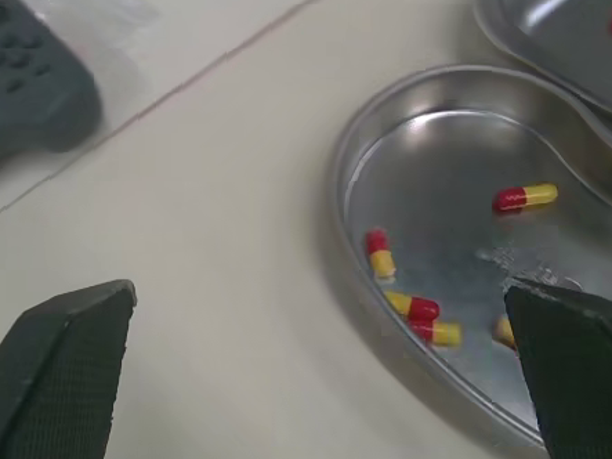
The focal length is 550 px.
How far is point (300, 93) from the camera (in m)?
0.25
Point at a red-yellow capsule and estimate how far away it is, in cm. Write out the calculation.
Position in the image: (511, 199)
Endpoints: (494, 202), (557, 194)
Span in the image = √((557 − 494)² + (202 − 194)²) = 64 px
Physical span ≈ 2.4 cm
Depth = focal length × physical span / span in the image = 550 × 2.4 / 64 = 20.6 cm
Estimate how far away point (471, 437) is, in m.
0.17
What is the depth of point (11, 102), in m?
0.22
